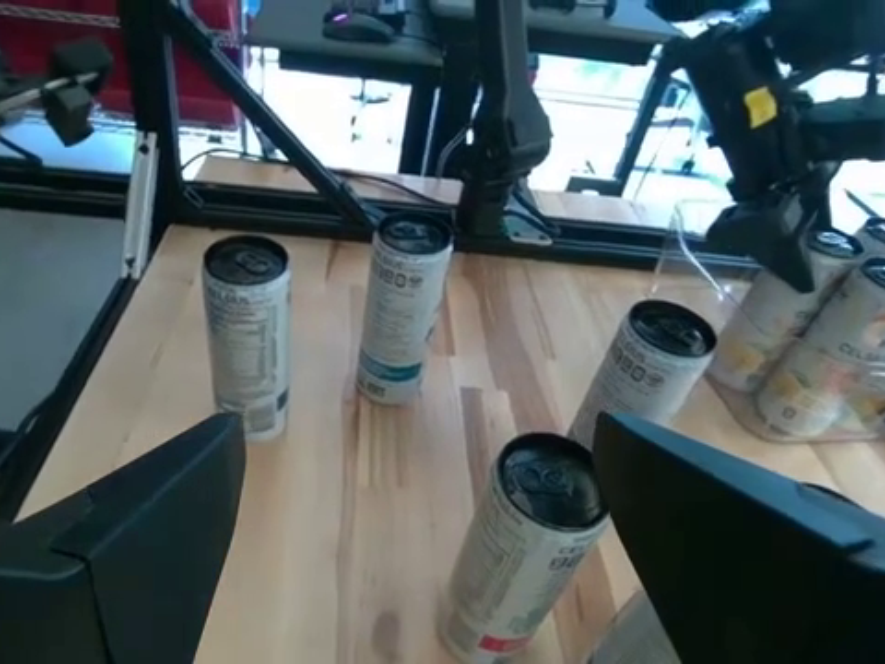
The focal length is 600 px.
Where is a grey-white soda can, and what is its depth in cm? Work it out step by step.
Location: (778, 310)
Edge pixels: (719, 382), (836, 231)
Apparent size = sqrt((836 - 719)^2 + (382 - 231)^2) = 191 px
Real size ≈ 16.0 cm
Distance from the camera = focal length * real size / apparent size = 600 * 16.0 / 191 = 50.3 cm
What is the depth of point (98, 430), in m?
0.46
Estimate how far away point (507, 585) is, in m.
0.29
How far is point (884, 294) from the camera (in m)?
0.43
